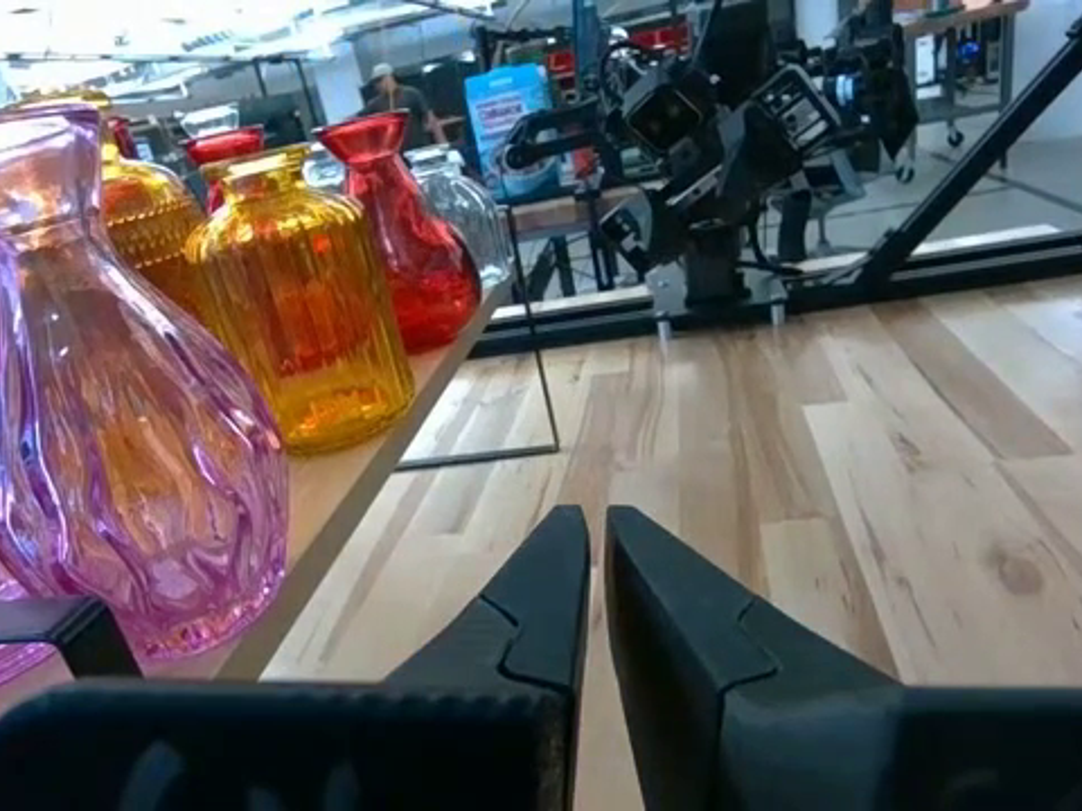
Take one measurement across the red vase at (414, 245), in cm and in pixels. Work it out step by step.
True size ≈ 10.1 cm
Opposite edges: (361, 118), (453, 336)
Size in pixels = √((453 − 361)² + (336 − 118)²) = 237 px
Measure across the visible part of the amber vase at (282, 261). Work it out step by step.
True size ≈ 9.5 cm
Opposite edges: (254, 156), (333, 450)
Size in pixels = √((333 − 254)² + (450 − 156)²) = 304 px
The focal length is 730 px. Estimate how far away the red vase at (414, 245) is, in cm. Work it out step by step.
Depth = focal length × true size ÷ size in pixels = 730 × 10.1 ÷ 237 = 31.1 cm
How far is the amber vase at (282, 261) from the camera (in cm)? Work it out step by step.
Depth = focal length × true size ÷ size in pixels = 730 × 9.5 ÷ 304 = 22.8 cm
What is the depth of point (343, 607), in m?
0.42
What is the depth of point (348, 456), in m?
0.24
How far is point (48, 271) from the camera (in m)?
0.14
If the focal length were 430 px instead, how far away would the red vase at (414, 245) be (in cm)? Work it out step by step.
Depth = focal length × true size ÷ size in pixels = 430 × 10.1 ÷ 237 = 18.3 cm
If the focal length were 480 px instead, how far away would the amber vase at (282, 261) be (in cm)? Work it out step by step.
Depth = focal length × true size ÷ size in pixels = 480 × 9.5 ÷ 304 = 15.0 cm
